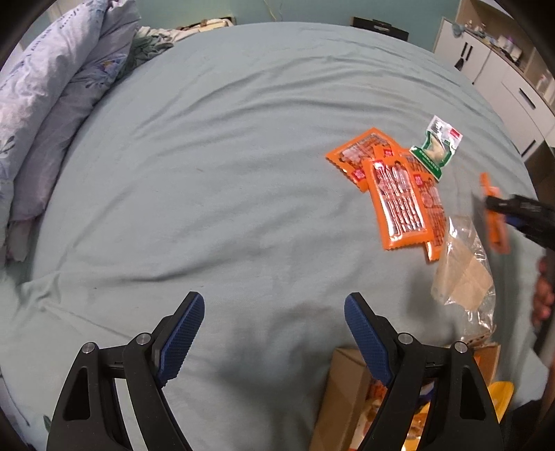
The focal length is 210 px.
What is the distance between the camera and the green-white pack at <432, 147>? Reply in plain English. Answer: The green-white pack at <432, 147> is at a depth of 22.9 centimeters.
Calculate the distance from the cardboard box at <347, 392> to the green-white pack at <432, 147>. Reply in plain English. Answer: Between the cardboard box at <347, 392> and the green-white pack at <432, 147>, the distance is 31.7 centimeters.
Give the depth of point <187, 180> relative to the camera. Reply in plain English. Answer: The photo places point <187, 180> at a depth of 22.5 centimeters.
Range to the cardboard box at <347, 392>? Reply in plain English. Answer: The estimated depth of the cardboard box at <347, 392> from the camera is 10.8 centimeters.
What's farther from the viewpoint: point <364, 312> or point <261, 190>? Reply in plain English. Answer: In this photo, of point <364, 312> and point <261, 190>, the more distant one is point <261, 190>.
